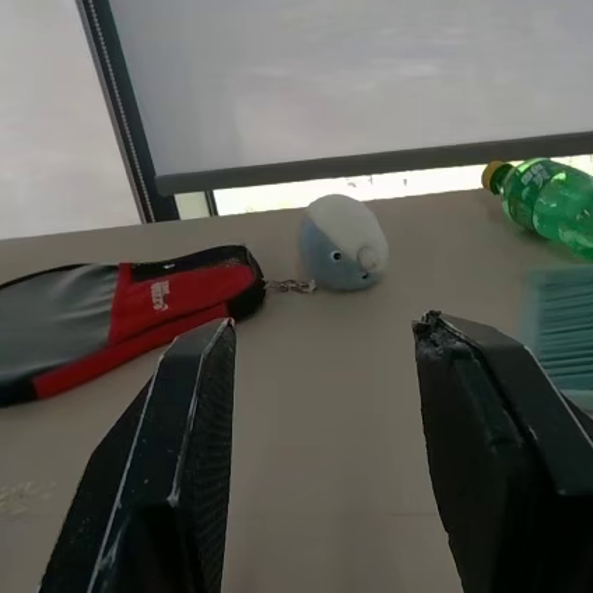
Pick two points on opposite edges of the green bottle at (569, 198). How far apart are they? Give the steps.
True size ≈ 6.0 cm
Opposite edges: (556, 240), (578, 171)
Size in the image = sqrt((578 - 556)^2 + (240 - 171)^2) = 72 px
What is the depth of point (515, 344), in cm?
7.8
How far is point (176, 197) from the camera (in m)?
0.822
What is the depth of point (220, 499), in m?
0.079
